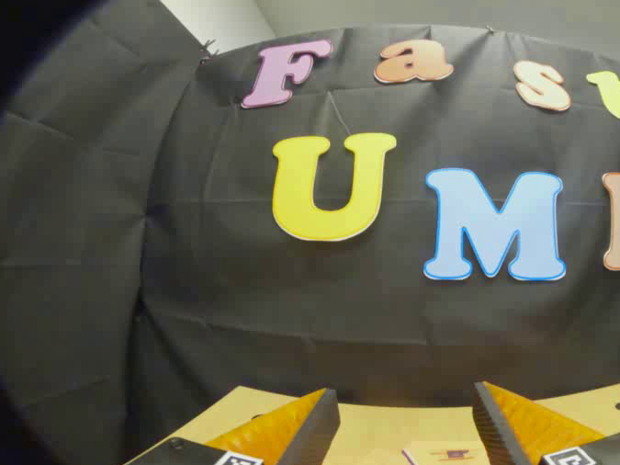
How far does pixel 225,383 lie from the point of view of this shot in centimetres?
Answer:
54.6 cm
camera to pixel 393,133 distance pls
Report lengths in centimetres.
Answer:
50.8 cm
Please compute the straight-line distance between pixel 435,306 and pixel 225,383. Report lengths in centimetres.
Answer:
47.9 cm
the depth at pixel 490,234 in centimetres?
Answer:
42.9 cm
